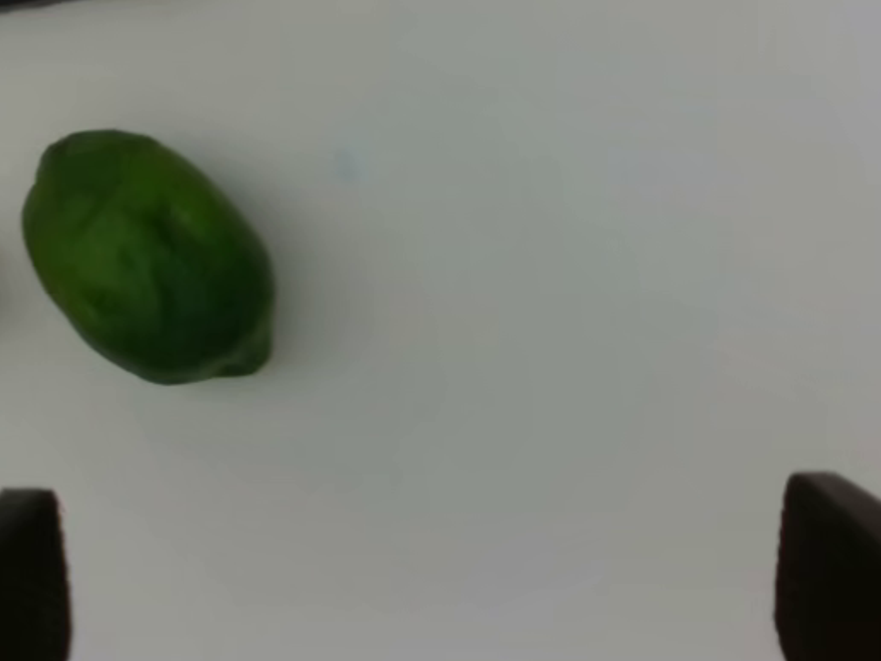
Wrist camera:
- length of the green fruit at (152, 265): 9 cm.
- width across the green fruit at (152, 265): 6 cm.
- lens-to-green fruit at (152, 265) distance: 29 cm.
